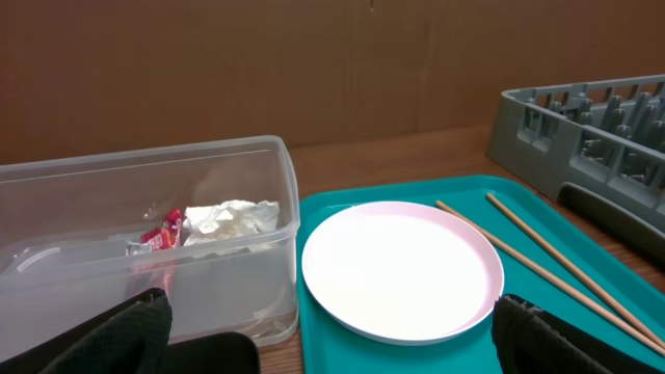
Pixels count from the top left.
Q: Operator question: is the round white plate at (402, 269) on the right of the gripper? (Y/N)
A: Y
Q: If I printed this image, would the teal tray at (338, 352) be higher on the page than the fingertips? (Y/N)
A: N
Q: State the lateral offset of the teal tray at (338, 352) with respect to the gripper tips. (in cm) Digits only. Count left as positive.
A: -0.4
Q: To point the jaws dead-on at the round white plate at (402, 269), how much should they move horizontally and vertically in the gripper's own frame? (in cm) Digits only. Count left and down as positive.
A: (-6.8, 14.8)
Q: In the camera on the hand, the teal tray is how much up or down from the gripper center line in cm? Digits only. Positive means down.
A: 16.1
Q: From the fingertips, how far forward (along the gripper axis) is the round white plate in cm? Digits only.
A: 19.5
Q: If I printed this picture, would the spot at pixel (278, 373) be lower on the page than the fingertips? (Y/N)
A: Y
